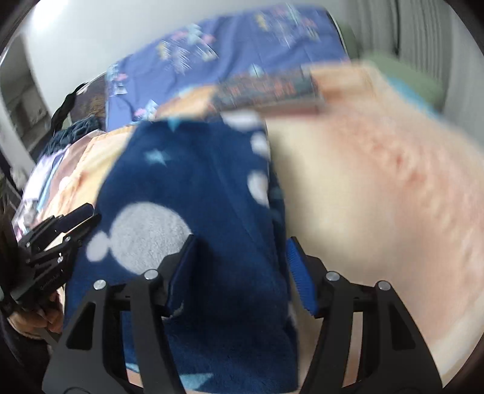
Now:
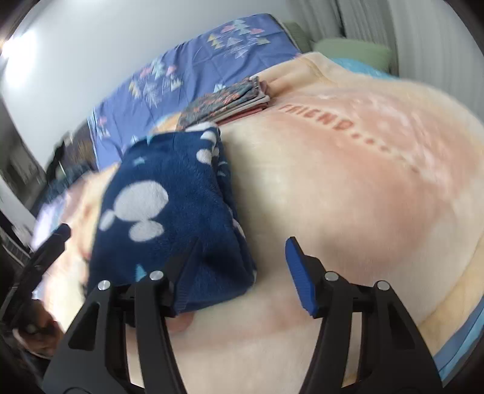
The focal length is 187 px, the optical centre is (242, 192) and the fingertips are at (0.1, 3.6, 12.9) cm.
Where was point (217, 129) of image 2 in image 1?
[265, 127]
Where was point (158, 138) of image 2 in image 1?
[187, 127]
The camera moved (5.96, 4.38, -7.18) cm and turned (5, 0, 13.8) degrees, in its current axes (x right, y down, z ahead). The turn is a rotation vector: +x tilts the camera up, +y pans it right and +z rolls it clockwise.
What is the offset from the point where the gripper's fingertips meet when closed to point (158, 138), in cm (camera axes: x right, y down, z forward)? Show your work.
Match in image 1: (187, 127)
Lens distortion: too large to triangulate
Depth by eye: about 28.0 cm
Right of the camera: about -14.0 cm
Down from the camera: about -9.0 cm
From the fingertips = (right, down, depth) - fingertips = (-14.0, -9.0, 28.0) - (0.1, 3.6, 12.9) = (-14.1, -12.6, 15.1) cm
If I closed now, would that point be between the fingertips? no
